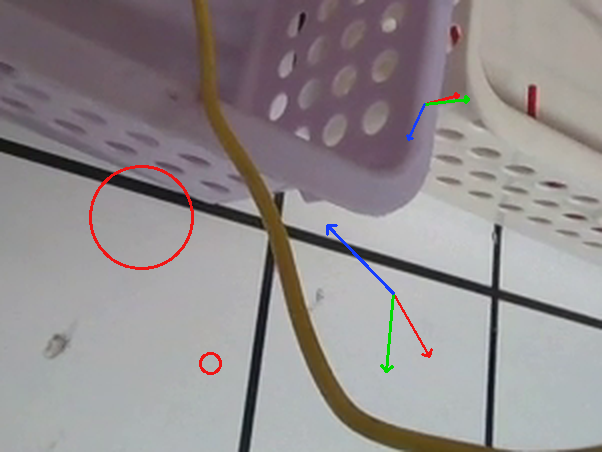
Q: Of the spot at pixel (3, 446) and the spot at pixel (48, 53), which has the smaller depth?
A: the spot at pixel (48, 53)
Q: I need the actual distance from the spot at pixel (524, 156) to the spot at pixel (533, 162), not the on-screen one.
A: 0.6 cm
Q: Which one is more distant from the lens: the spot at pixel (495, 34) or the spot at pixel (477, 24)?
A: the spot at pixel (495, 34)
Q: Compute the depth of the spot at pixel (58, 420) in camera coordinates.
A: 21.0 cm
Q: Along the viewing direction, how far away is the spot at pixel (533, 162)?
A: 21.7 cm
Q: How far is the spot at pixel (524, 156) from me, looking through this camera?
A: 21.2 cm
